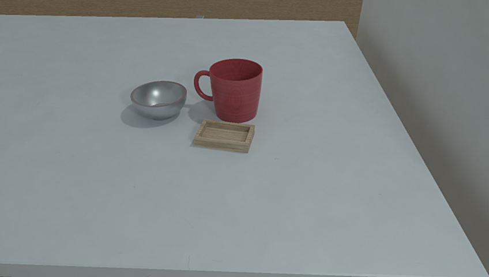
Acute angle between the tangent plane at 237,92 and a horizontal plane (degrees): 87
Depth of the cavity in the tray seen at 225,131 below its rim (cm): 1.2
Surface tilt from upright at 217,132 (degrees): 90
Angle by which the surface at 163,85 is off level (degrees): 81
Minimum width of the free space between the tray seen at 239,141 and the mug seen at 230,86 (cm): 2.2
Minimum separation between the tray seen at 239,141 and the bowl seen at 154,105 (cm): 5.2
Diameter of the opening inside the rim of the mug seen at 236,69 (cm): 9.3
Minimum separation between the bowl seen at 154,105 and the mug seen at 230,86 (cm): 1.7
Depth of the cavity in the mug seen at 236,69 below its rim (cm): 8.8
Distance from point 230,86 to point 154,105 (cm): 18.1
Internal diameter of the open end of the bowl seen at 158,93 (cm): 9.4
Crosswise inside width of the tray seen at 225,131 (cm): 4.8
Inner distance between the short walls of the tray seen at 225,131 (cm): 8.1
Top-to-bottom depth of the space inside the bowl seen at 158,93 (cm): 3.7
